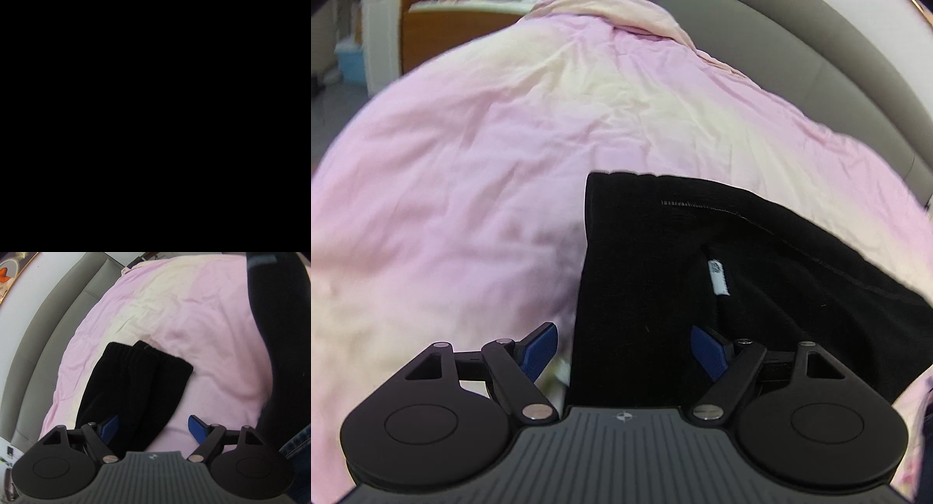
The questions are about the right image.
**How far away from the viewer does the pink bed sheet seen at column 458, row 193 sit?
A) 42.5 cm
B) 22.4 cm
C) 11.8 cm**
B) 22.4 cm

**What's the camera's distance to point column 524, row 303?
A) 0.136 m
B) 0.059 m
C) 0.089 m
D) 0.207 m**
D) 0.207 m

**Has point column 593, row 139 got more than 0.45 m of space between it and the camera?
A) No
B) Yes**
A) No

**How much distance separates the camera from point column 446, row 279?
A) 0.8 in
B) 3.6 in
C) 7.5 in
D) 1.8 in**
C) 7.5 in

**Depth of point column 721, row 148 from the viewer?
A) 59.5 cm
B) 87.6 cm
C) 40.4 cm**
C) 40.4 cm

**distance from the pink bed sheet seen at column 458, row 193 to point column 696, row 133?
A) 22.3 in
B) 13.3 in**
B) 13.3 in

